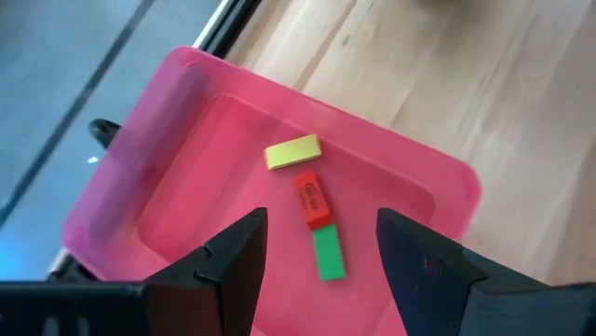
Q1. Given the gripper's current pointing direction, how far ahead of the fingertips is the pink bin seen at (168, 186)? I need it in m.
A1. About 0.177 metres

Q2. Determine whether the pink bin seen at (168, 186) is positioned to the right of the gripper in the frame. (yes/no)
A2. No

